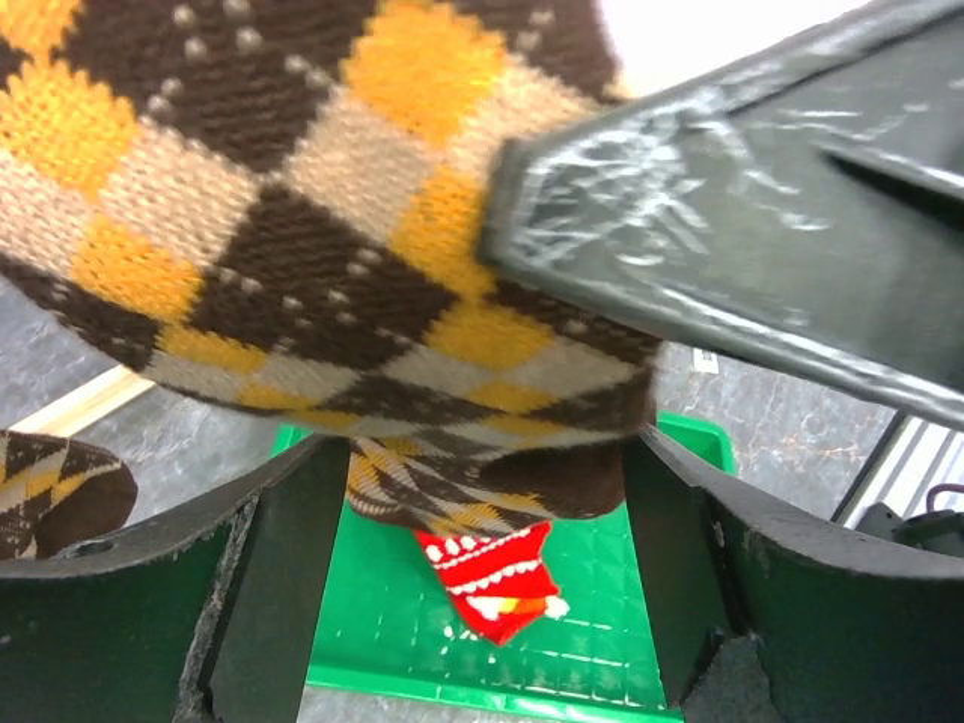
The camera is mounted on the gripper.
- side-to-side offset of the red sock from fingertips
In millimeters, please. Reply in plain English.
- In the left-right direction, the red sock is displaced from the claw by 7 mm to the right.
- Along the approach direction, how far is the green tray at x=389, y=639 past the fingertips in millimeters? Reply in plain English.
- Depth-wise, along the approach, the green tray lies in front of the fingers by 37 mm.
- How far is the red sock in front of your fingers, counting only the direction they point in millimeters? Reply in plain English.
- Along the tool axis, the red sock sits beyond the tool tip by 73 mm.
- If the gripper were to line up with the green tray, would it shift left or right? Reply in plain English.
- With the gripper as reference, the green tray sits to the left.
